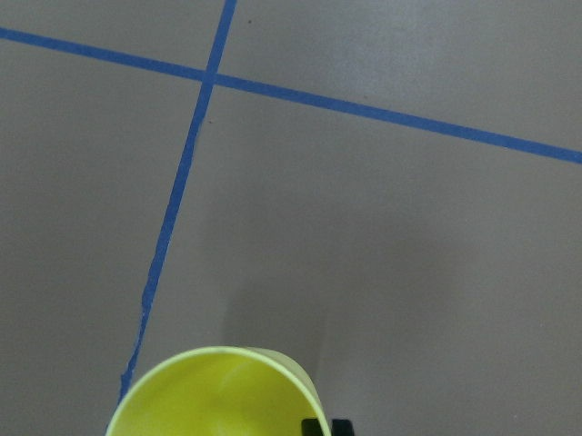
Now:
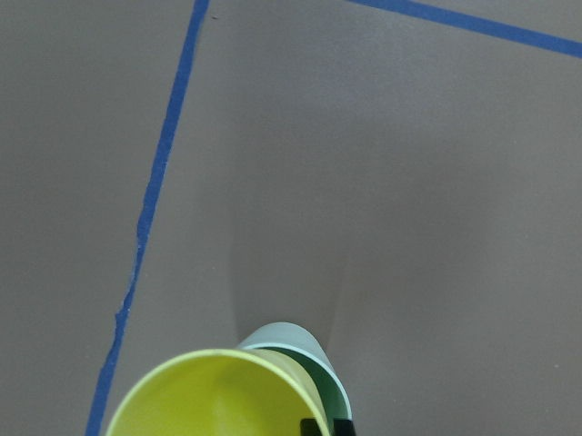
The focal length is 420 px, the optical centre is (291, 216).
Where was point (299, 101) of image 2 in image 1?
[282, 188]
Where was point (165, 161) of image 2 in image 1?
[168, 240]
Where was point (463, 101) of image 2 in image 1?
[420, 187]
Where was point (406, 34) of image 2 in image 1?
[370, 133]
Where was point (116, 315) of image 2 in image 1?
[122, 376]
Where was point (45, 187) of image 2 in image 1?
[64, 263]
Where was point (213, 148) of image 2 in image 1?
[209, 229]
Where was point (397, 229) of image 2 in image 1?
[368, 297]
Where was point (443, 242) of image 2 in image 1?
[408, 308]
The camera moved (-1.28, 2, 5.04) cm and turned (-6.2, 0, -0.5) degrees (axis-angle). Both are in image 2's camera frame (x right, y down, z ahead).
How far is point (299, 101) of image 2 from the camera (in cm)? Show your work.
Match in image 1: (282, 188)
Lens distortion: small
Corrected for the turn = (282, 188) rotated by (6.2, 0, 0.5) degrees = (282, 142)
Parallax in y = 142 − 101 = 41 px
Pixels from centre = 142 − 216 = -74 px
Depth = (focal length × move down − pixels from centre × move ahead) / parallax = (420 × 2 − (-74) × 5.04) / 41 = (840 − (-372.96)) / 41 = 1212.96 / 41 = 29.6 cm
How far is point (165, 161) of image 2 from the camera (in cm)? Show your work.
Match in image 1: (168, 240)
Lens distortion: small
Corrected for the turn = (168, 240) rotated by (6.2, 0, 0.5) degrees = (168, 193)
Parallax in y = 193 − 161 = 32 px
Pixels from centre = 193 − 216 = -23 px
Depth = (focal length × move down − pixels from centre × move ahead) / parallax = (420 × 2 − (-23) × 5.04) / 32 = (840 − (-115.92)) / 32 = 955.92 / 32 = 29.9 cm
